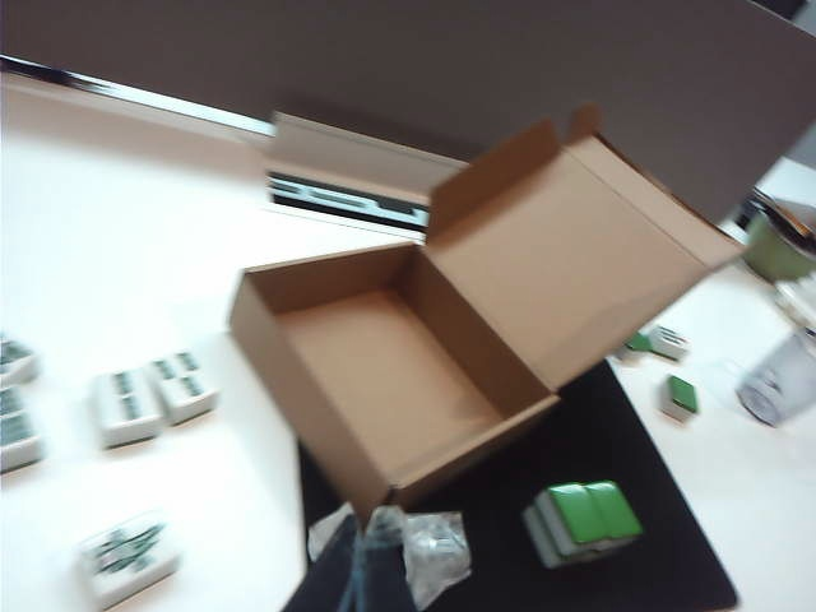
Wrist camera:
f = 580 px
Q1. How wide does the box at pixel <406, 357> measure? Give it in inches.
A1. 8.1 inches

